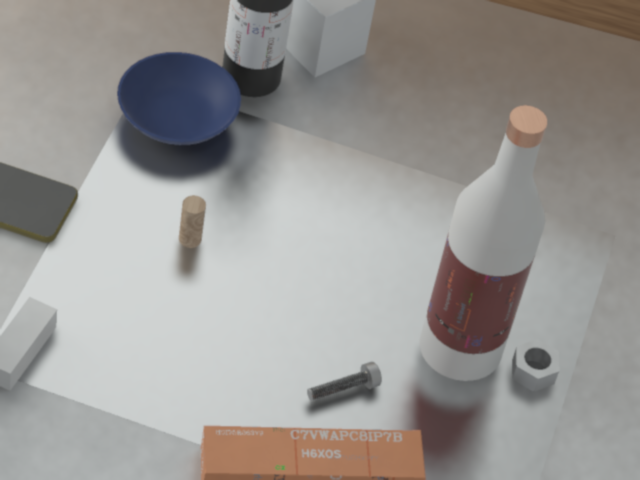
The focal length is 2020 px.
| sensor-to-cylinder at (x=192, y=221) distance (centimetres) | 183 |
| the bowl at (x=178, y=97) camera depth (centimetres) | 197 |
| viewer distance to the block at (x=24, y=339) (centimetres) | 174 |
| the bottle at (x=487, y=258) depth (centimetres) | 167 |
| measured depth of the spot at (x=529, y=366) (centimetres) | 179 |
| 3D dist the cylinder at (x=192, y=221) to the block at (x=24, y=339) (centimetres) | 20 |
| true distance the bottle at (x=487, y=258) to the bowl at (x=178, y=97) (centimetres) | 44 |
